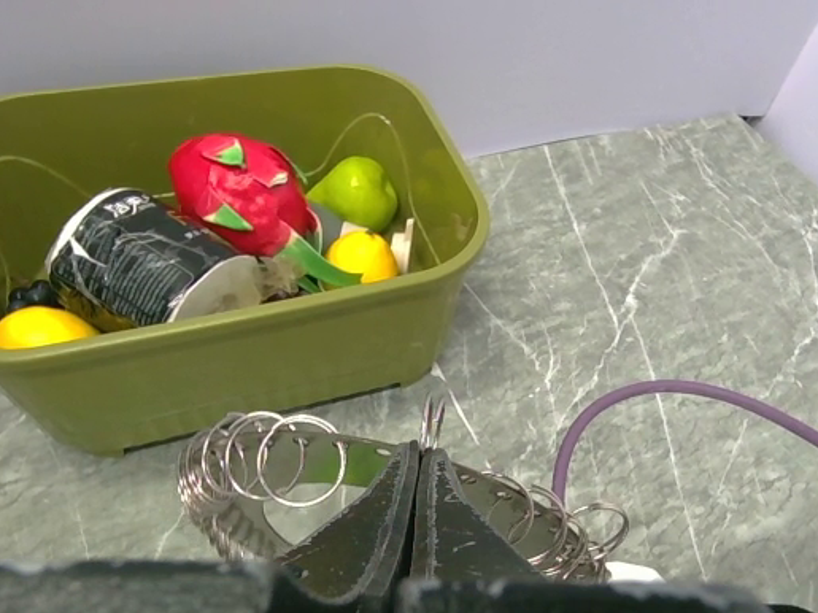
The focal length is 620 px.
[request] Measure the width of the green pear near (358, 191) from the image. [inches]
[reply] 2.8 in.
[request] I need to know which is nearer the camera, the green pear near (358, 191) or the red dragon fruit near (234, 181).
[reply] The red dragon fruit.
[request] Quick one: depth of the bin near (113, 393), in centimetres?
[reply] 42.1 cm.
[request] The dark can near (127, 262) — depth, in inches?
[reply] 16.0 in.
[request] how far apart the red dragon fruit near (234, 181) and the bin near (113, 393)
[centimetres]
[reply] 18.0 cm.
